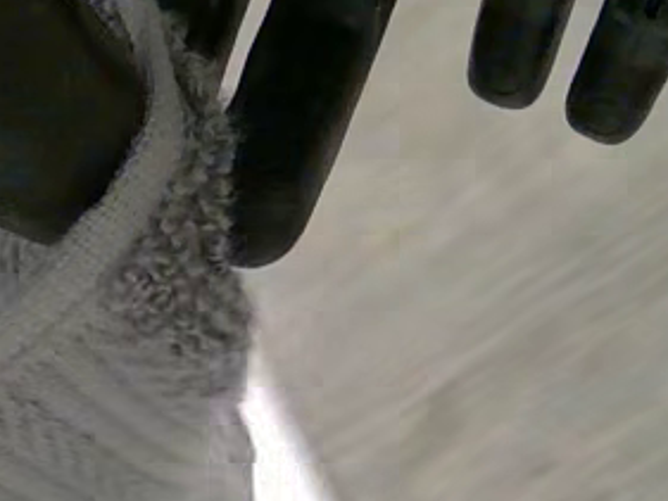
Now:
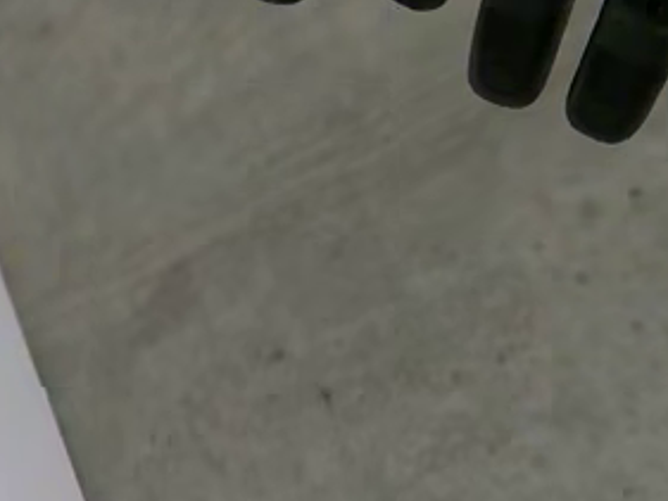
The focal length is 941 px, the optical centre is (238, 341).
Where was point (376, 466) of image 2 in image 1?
out of view
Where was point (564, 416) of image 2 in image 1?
out of view
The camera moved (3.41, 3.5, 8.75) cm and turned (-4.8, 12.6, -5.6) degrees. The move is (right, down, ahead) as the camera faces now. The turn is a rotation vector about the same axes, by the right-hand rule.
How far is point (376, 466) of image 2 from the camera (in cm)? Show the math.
Match in image 1: out of view, so can't triangulate
Depth by eye ≈ 55.3 cm
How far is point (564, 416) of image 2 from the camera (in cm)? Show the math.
Match in image 1: out of view, so can't triangulate
Depth by eye ≈ 52.6 cm
